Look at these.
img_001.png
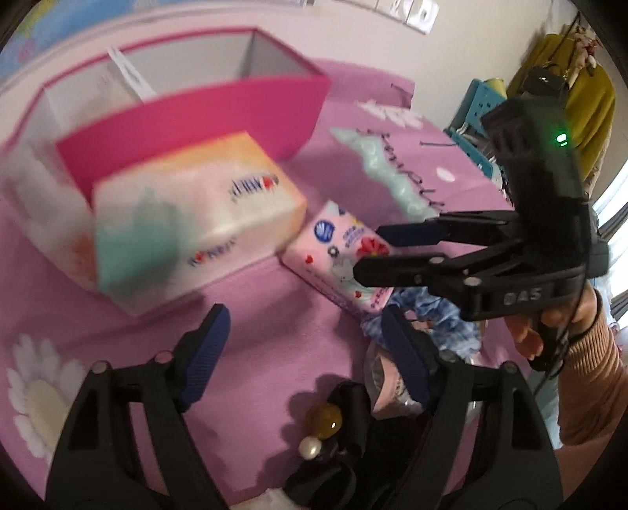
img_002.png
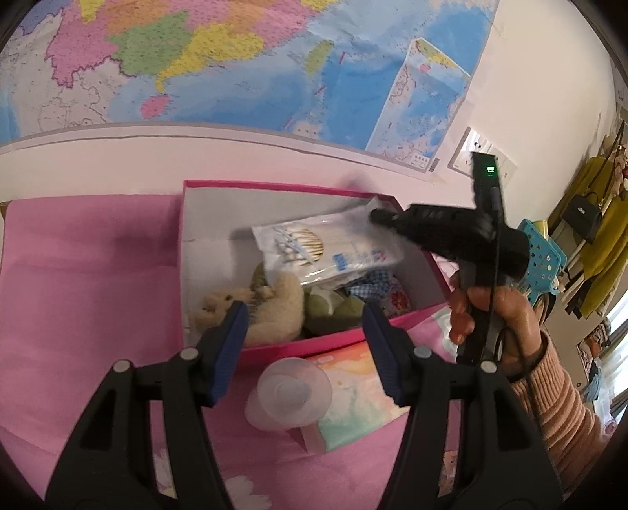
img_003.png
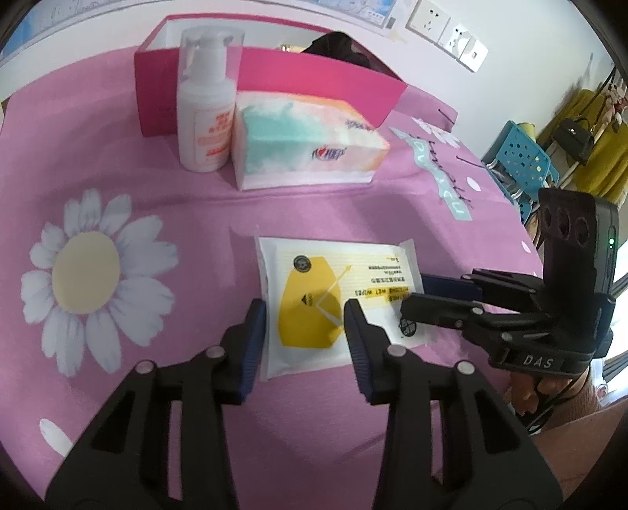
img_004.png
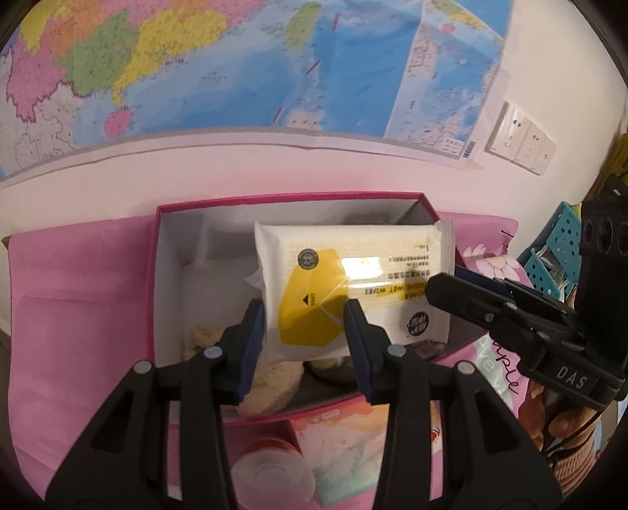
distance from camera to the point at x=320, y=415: 6 in
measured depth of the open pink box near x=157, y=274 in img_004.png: 6 in
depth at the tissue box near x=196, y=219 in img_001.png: 4 in
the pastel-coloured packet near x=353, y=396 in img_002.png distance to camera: 7 in
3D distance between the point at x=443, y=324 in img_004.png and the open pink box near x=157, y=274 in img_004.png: 8 in
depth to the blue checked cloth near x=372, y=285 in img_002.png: 11 in
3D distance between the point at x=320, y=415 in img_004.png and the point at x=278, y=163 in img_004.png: 9 in
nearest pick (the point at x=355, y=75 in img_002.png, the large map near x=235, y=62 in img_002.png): The large map near x=235, y=62 in img_002.png
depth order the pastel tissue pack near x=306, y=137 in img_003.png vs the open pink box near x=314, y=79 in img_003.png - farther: The open pink box
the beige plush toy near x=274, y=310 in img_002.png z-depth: 8 in
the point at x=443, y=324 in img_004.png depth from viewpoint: 5 in
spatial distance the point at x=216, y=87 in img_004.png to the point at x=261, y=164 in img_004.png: 4 in
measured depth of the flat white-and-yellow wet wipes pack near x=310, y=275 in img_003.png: 6 in
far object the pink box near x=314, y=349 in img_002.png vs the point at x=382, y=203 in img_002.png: The point at x=382, y=203 in img_002.png
